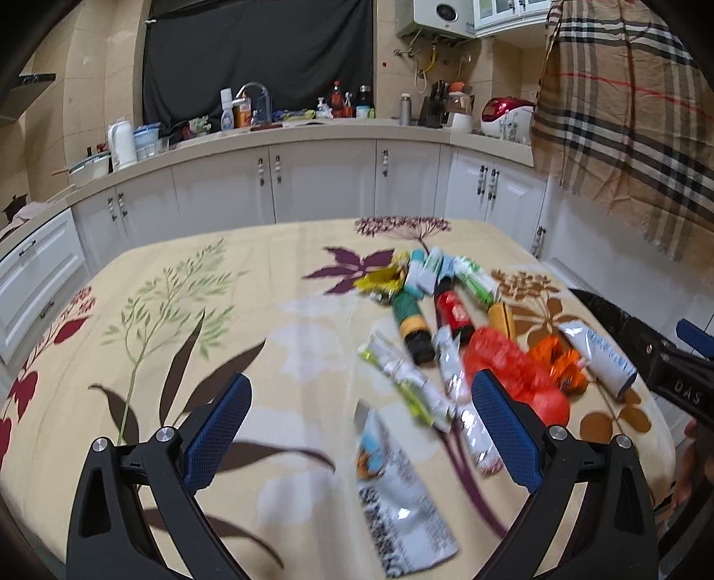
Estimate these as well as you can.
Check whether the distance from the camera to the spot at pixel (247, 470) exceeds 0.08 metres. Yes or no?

Yes.

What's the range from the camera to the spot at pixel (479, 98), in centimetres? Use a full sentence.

The spot at pixel (479, 98) lies at roughly 113.0 centimetres from the camera.

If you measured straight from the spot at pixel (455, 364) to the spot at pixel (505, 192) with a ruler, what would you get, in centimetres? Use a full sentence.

distance from the spot at pixel (455, 364) to the spot at pixel (505, 192) is roughly 84.8 centimetres

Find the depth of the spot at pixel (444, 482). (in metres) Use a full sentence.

Relative to the camera, the spot at pixel (444, 482) sits at a depth of 0.131 metres.

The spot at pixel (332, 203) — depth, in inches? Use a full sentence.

From the viewpoint of this photo, the spot at pixel (332, 203) is 44.0 inches away.

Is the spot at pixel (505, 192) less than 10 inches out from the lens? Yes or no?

No.

